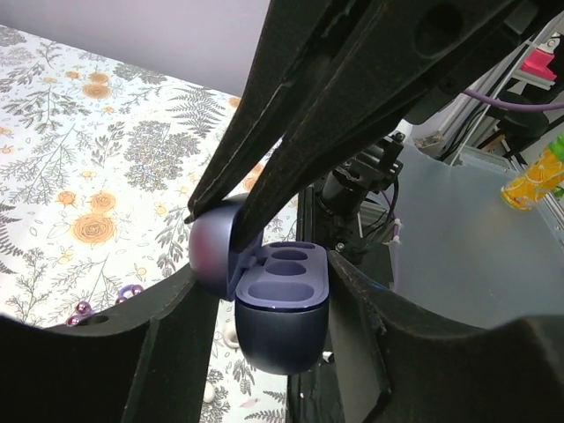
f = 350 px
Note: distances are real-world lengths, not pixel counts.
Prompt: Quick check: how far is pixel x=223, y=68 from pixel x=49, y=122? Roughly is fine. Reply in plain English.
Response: From pixel x=223, y=68 to pixel x=49, y=122 it is 13 inches.

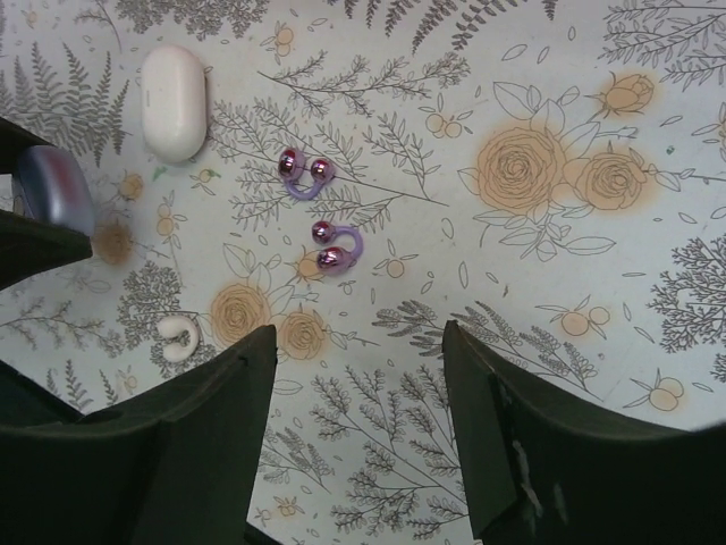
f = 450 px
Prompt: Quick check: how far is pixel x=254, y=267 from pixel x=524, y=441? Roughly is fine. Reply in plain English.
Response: From pixel x=254, y=267 to pixel x=524, y=441 it is 8 inches.

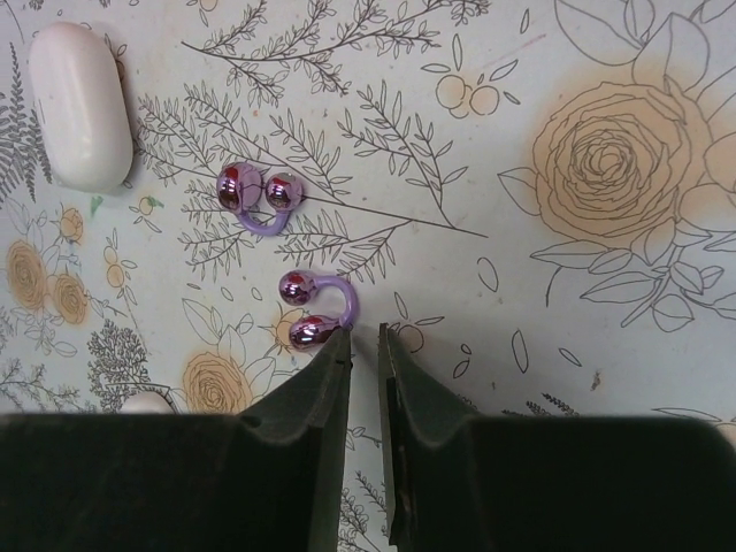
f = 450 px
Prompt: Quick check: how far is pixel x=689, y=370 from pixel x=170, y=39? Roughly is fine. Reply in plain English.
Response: From pixel x=689, y=370 to pixel x=170, y=39 it is 8 inches.

